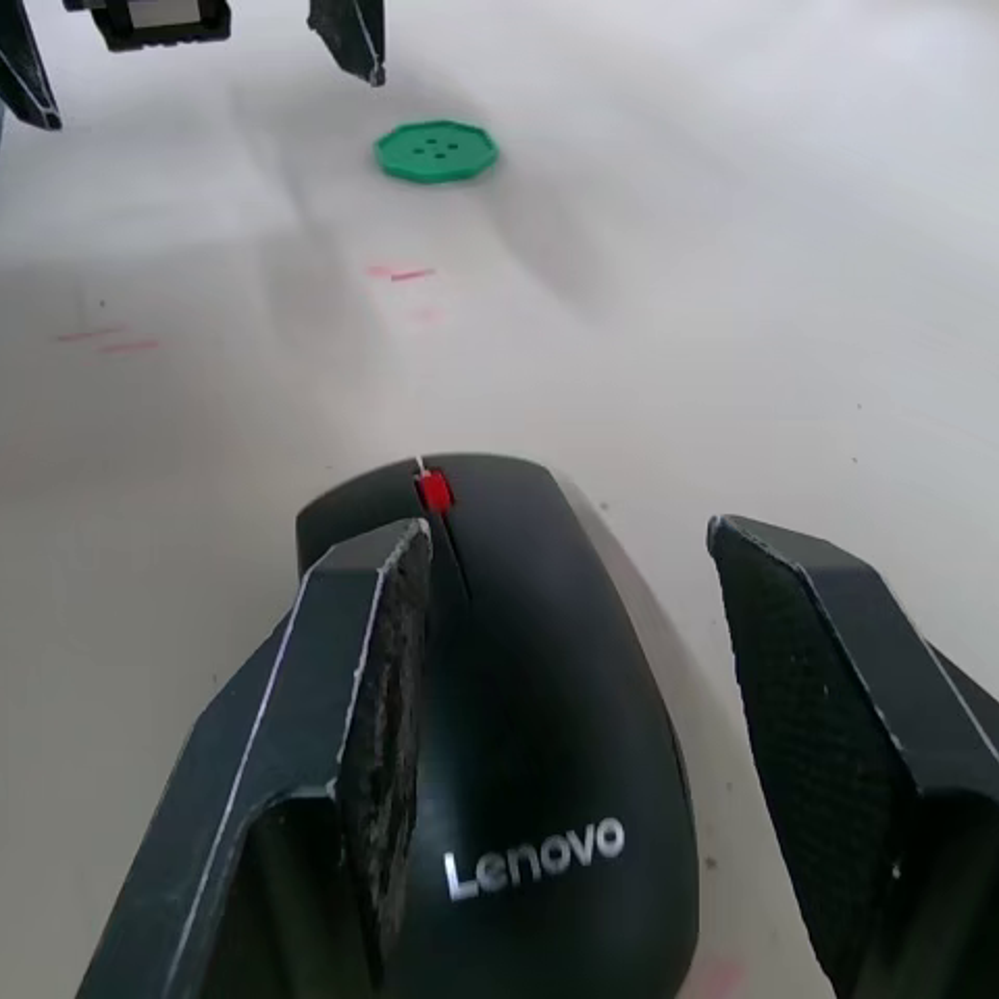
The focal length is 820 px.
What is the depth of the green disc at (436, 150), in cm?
32.5
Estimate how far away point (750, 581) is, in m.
0.087
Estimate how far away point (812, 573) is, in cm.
7.4
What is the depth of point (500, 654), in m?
0.142
